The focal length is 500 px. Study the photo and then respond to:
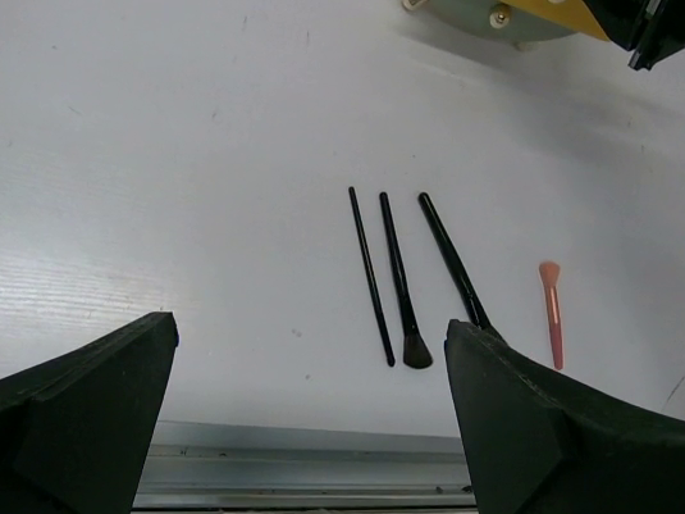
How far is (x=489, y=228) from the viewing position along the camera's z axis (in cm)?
54.5

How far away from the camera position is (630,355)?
0.58 m

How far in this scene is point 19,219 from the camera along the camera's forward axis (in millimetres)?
385

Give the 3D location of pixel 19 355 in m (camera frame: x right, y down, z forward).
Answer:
(-0.244, 0.075, 0.368)

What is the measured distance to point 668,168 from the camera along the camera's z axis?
67.0 centimetres

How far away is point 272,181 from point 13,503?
16.07 inches

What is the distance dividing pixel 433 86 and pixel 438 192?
0.397 feet

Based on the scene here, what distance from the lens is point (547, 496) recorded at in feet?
0.27

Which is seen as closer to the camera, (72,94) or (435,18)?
(72,94)

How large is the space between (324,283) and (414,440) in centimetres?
17.1

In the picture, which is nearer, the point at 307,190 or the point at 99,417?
the point at 99,417

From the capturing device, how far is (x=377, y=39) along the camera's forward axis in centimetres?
53.9

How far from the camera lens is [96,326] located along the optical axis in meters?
0.39

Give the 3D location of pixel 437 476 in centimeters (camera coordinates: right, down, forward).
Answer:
(9.2, 21.3, 48.4)

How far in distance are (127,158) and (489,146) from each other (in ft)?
1.24

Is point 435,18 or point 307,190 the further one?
point 435,18

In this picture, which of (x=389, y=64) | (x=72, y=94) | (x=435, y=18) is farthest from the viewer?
(x=435, y=18)

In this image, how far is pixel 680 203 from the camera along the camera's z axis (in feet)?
2.18

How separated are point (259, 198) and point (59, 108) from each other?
0.591 ft

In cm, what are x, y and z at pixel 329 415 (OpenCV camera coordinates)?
(-1.2, 14.2, 44.6)

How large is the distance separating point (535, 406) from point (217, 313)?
14.55 inches

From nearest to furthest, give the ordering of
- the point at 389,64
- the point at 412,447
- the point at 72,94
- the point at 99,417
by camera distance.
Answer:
1. the point at 99,417
2. the point at 72,94
3. the point at 412,447
4. the point at 389,64

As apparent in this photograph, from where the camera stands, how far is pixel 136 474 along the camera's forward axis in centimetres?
12.1
